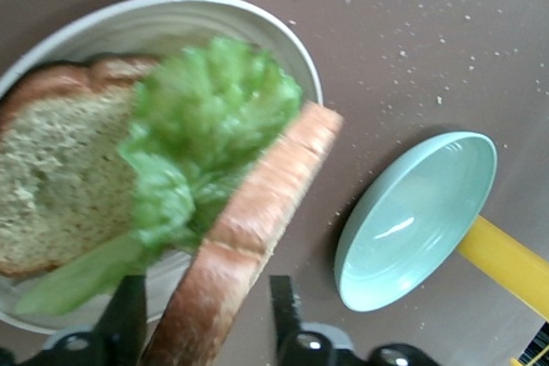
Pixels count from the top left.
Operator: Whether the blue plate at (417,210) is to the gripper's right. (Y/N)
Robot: Y
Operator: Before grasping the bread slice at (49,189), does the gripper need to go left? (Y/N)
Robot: Y
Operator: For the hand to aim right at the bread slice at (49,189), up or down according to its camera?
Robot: up
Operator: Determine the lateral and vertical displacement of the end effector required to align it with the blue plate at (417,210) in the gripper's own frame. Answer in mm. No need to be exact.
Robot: right: 185 mm, then down: 54 mm
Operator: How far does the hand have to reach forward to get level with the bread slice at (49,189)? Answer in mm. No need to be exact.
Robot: approximately 45 mm
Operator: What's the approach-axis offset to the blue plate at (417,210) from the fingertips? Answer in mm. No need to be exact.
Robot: approximately 303 mm
